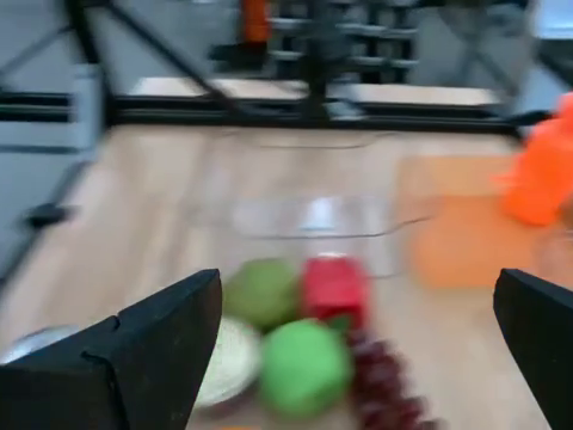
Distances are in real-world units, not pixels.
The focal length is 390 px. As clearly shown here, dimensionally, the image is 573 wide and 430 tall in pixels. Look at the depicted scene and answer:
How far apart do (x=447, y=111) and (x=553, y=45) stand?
1.520 metres

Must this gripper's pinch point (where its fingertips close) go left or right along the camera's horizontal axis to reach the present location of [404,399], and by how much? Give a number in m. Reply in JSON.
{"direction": "right", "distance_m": 0.079}

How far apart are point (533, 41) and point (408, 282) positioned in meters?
1.944

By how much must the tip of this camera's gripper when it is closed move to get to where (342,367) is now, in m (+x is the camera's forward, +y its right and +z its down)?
(0.210, 0.027, 0.108)

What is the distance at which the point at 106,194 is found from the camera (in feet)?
1.893

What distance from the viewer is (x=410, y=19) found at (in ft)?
6.663

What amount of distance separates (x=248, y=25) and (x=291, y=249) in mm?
2493

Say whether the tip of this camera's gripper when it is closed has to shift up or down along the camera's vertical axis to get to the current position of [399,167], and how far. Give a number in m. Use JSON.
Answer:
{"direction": "up", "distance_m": 0.096}

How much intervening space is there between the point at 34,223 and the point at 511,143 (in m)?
0.768

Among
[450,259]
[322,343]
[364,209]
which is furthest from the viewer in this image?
[364,209]

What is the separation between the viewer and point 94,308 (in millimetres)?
437

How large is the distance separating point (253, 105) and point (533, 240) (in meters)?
0.515

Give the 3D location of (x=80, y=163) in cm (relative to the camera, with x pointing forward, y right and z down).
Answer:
(63.1, -32.0, -8.1)

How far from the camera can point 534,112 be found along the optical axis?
666 mm

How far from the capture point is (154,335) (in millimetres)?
73

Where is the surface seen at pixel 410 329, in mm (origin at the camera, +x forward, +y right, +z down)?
(410, 136, 125)

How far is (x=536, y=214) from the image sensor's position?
50.1cm

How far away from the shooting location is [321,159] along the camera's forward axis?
2.086 ft

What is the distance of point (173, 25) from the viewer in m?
3.293

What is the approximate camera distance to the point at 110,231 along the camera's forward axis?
0.524m

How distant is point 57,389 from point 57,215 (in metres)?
0.553

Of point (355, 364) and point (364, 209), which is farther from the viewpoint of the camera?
point (364, 209)

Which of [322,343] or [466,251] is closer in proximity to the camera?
[322,343]

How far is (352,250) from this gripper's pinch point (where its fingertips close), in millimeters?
392

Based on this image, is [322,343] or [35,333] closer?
[322,343]

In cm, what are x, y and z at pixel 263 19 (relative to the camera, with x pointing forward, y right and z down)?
(255.7, -14.7, -128.6)

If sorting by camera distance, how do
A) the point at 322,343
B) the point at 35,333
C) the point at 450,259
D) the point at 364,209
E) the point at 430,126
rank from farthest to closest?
1. the point at 430,126
2. the point at 364,209
3. the point at 450,259
4. the point at 35,333
5. the point at 322,343
